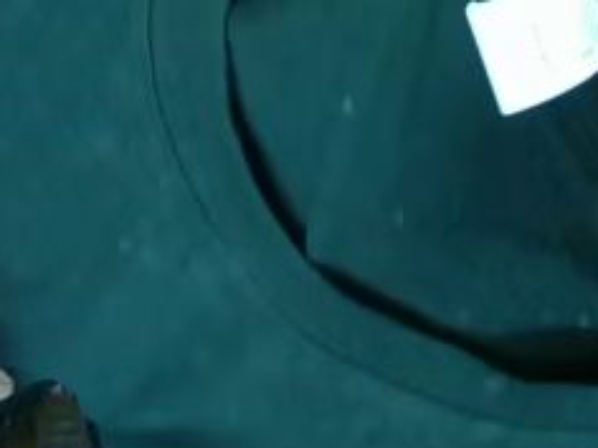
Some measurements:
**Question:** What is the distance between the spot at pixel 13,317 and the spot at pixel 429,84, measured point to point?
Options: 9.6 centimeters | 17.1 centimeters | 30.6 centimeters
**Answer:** 17.1 centimeters

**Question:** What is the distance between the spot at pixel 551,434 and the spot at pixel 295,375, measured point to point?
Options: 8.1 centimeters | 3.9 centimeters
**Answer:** 8.1 centimeters

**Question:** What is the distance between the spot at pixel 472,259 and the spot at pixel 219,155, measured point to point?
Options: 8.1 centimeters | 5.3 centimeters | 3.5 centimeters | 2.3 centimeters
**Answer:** 8.1 centimeters

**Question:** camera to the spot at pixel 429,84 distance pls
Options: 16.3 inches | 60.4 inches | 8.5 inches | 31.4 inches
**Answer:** 8.5 inches

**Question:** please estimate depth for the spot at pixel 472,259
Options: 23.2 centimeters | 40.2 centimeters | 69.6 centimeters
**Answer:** 23.2 centimeters

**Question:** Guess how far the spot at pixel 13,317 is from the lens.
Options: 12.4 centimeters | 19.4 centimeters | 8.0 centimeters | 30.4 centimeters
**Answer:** 30.4 centimeters

